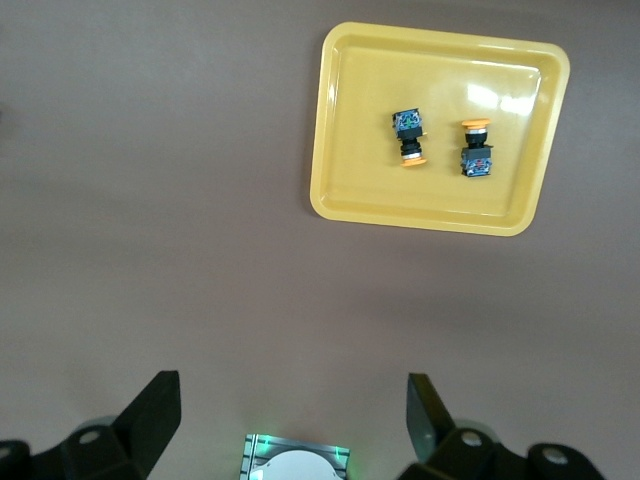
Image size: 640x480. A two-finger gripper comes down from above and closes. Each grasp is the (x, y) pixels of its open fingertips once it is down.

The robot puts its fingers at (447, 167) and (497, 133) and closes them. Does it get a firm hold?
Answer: Yes

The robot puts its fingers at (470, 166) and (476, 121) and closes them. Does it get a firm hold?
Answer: No

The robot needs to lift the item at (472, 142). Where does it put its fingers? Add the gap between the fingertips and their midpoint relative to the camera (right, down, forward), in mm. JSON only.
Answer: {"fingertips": [[453, 149], [493, 146]], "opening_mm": 58, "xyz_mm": [219, -136, 559]}

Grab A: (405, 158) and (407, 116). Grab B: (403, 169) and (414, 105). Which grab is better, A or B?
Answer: B

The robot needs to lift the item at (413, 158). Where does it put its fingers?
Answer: [[388, 141], [426, 134]]

